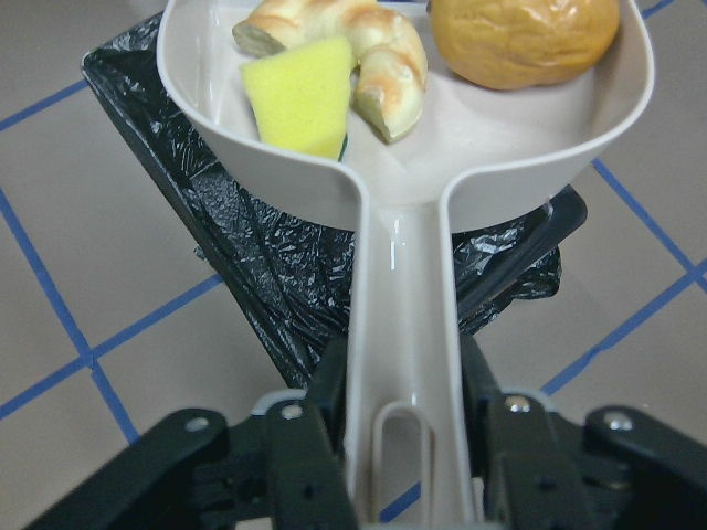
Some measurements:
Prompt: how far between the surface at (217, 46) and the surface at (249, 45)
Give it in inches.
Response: 0.6

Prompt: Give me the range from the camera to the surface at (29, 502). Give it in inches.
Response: 15.0

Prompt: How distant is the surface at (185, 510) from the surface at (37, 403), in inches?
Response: 15.4

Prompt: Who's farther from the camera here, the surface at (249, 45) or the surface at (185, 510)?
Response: surface at (249, 45)

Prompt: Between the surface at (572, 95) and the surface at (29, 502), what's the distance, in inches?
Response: 17.8

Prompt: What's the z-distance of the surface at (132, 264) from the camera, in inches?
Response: 18.0

